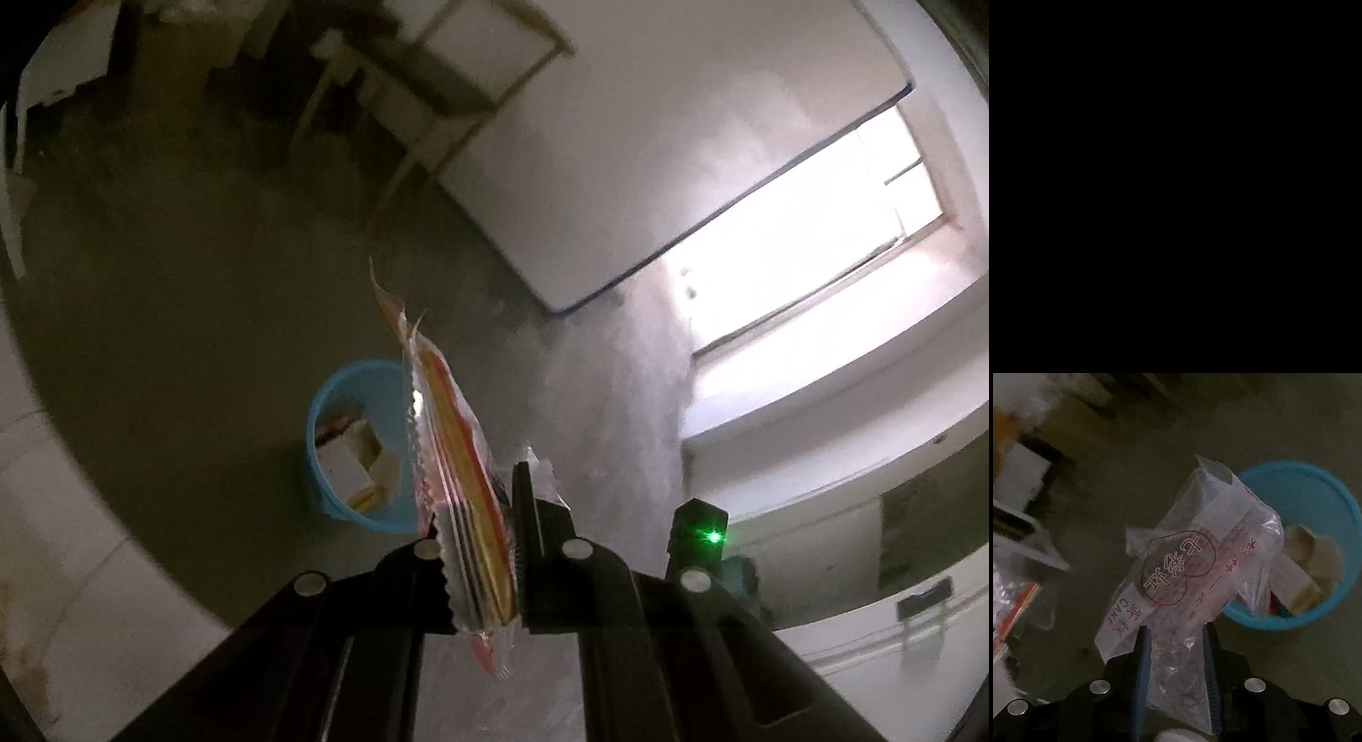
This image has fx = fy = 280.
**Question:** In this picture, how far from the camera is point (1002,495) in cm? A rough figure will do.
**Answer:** Approx. 135 cm.

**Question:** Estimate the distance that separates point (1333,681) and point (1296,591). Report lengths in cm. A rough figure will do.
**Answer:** Approx. 19 cm.

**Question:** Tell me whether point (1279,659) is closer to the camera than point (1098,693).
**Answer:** No.

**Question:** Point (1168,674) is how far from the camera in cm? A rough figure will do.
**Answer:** Approx. 14 cm.

